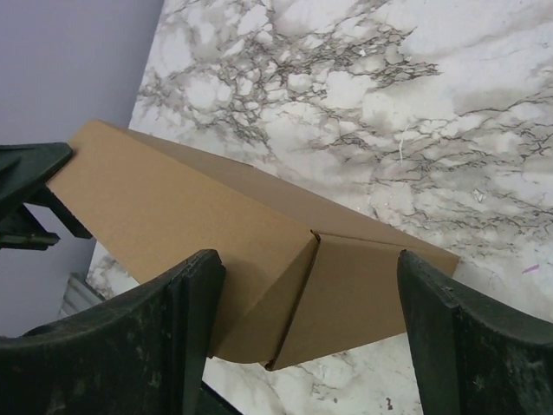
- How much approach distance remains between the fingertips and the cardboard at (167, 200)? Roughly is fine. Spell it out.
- five centimetres
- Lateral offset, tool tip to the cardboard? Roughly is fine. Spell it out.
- left: eight centimetres
